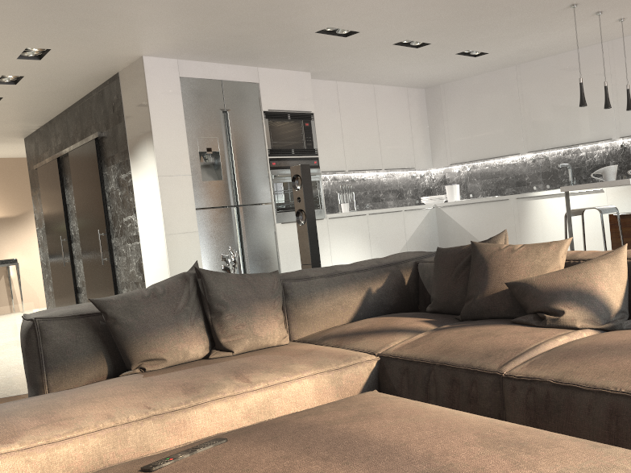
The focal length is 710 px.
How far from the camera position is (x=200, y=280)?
300 cm

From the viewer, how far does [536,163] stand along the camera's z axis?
8.40 m

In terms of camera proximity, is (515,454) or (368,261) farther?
(368,261)

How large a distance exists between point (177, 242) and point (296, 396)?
4.03 m

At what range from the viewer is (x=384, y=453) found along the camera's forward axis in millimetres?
1447

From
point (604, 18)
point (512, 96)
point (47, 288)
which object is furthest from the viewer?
point (47, 288)

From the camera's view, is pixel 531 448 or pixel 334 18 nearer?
pixel 531 448

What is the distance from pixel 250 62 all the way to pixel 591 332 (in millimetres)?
5079

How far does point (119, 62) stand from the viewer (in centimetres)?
644

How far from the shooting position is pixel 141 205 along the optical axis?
22.0 feet

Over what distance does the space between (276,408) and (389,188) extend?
22.3 feet

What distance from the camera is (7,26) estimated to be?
5.19 m

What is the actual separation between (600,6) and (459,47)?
147cm

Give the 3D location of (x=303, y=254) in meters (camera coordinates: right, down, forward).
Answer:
(-0.07, 0.10, 4.17)

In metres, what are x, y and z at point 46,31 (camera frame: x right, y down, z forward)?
(-1.92, -1.47, 5.35)

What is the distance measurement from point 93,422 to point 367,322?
140 cm

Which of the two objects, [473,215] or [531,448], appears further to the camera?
[473,215]

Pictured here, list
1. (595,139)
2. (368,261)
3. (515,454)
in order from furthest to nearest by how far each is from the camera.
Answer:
(595,139)
(368,261)
(515,454)

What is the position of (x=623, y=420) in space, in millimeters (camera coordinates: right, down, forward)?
(820, 491, 1812)

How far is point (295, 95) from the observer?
7.38m

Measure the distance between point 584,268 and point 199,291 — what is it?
5.17 feet

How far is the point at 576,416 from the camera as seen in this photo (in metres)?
1.94

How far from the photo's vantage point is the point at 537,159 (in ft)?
27.5
